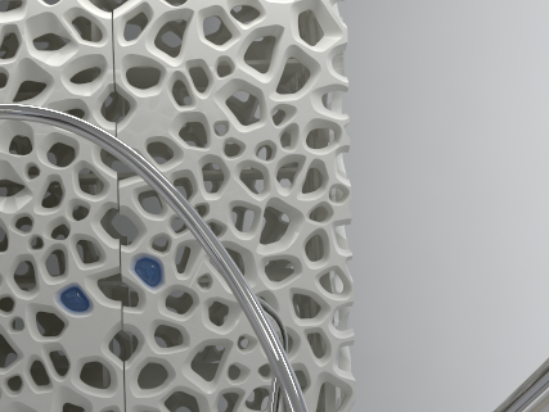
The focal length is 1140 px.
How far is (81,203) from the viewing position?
486 centimetres

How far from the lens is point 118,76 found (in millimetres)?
4854

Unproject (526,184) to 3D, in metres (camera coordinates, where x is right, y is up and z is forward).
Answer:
(1.58, 0.13, 7.35)

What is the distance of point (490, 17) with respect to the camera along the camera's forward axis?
24.1 feet

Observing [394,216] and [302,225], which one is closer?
[302,225]

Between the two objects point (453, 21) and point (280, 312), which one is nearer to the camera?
point (280, 312)

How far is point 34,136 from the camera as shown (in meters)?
4.82

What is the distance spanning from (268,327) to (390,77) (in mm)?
3943

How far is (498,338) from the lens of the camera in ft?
24.0

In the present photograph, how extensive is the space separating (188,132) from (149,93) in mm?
1139

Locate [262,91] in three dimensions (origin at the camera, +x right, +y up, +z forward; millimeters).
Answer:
(-52, 486, 4914)

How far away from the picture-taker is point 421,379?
7265 mm

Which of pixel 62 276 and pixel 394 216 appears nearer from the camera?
pixel 62 276

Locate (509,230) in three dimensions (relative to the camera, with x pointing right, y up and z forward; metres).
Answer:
(1.48, -0.16, 7.34)

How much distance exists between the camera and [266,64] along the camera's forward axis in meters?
5.15

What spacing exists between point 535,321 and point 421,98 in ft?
5.22

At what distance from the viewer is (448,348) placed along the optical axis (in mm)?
7289

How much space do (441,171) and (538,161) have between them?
612mm

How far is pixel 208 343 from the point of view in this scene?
16.1ft

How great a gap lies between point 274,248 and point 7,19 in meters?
1.50

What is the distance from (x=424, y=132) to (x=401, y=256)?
79 centimetres
